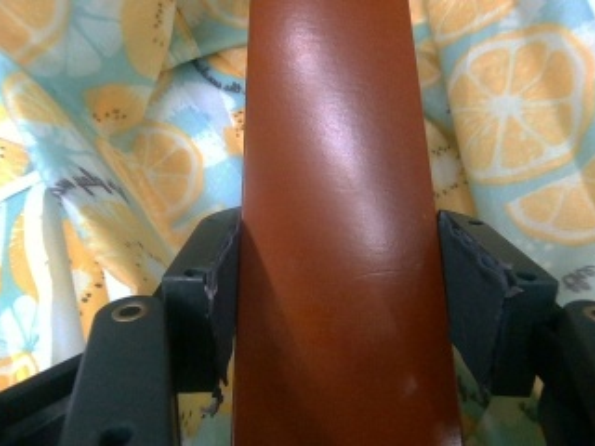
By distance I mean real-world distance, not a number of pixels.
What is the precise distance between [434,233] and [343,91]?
1.63 inches

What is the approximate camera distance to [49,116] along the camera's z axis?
0.097m

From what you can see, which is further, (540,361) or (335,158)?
(335,158)

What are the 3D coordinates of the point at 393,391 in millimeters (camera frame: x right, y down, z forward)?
(19, 34, 81)

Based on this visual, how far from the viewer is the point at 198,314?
0.070 metres

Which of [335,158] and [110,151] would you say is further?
[110,151]

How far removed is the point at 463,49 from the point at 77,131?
12.3 centimetres

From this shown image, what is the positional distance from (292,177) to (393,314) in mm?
38

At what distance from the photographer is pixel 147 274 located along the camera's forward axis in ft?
0.276

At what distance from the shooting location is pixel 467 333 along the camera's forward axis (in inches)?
3.17

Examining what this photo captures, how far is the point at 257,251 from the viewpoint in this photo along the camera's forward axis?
0.090 m

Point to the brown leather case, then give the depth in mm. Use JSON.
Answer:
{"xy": [333, 186], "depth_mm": 94}

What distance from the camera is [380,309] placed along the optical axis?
0.086 meters

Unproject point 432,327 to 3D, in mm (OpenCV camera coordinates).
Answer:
(28, 22, 85)

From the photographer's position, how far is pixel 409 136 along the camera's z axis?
98 millimetres

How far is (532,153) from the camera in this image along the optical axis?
0.369 ft

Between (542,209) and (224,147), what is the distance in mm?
122

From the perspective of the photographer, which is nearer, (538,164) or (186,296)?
(186,296)
